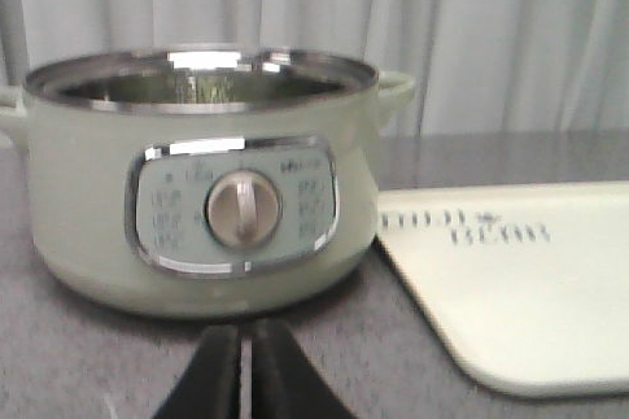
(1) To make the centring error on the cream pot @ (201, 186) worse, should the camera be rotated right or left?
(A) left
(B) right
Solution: (B)
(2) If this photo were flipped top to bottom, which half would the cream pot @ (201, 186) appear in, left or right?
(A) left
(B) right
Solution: (A)
